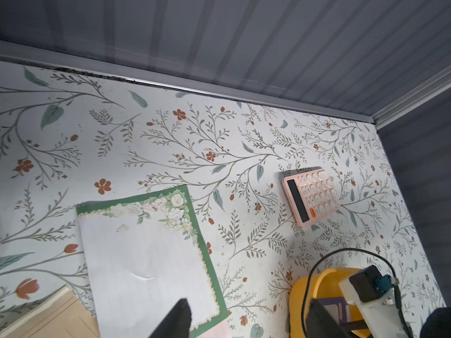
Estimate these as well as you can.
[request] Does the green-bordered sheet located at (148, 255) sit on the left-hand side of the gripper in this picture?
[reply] Yes.
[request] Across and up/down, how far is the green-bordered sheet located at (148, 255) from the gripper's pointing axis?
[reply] Aligning the claw with the green-bordered sheet located at (148, 255) in the gripper frame takes 4.5 in left and 3.4 in down.
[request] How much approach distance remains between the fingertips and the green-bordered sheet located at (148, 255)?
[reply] Ignoring sideways offset, the green-bordered sheet located at (148, 255) is ahead of the fingertips along the gripper's pointing direction by 4.9 in.
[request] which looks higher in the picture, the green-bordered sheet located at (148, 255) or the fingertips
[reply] The green-bordered sheet located at (148, 255) is higher in the picture.
